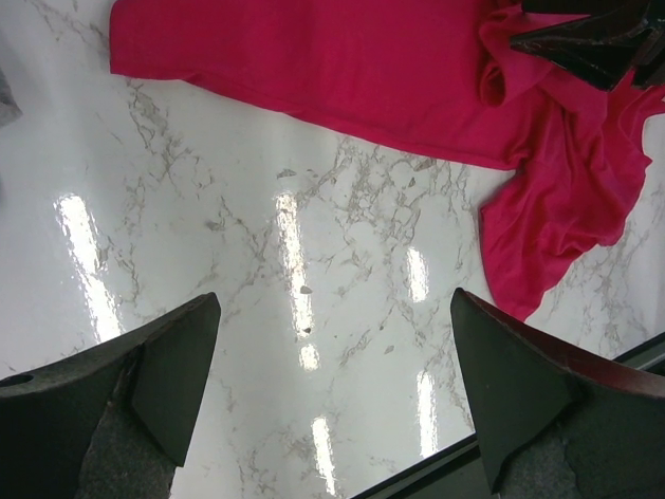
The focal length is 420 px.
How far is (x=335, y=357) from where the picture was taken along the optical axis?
352mm

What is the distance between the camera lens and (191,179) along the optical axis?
275mm

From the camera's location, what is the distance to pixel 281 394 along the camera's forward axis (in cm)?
33.6

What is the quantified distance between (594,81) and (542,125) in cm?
9.0

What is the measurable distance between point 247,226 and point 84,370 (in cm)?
22.2

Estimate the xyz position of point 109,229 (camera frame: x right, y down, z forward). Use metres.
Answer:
(-0.140, -0.012, 0.260)

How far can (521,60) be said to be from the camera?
340 millimetres

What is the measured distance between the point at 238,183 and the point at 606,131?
38.2 cm

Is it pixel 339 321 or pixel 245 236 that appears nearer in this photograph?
pixel 245 236

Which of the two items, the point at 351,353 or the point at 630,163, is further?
the point at 630,163

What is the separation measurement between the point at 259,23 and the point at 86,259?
187 millimetres

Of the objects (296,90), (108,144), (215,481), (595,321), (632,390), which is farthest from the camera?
(595,321)

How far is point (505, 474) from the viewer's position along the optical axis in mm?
102

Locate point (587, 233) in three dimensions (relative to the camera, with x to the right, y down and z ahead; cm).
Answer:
(26.4, -1.7, 42.3)

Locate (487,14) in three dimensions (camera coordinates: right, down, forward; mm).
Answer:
(132, -199, 347)

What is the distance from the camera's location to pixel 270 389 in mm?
331

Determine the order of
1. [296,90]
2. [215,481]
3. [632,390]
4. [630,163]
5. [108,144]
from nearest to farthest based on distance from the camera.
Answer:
[632,390] → [108,144] → [296,90] → [215,481] → [630,163]

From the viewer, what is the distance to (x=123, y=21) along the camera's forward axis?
0.235m

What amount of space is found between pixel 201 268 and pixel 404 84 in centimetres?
21.1

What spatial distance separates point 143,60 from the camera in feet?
0.798

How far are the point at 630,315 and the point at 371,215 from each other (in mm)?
437

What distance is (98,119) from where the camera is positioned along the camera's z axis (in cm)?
24.6
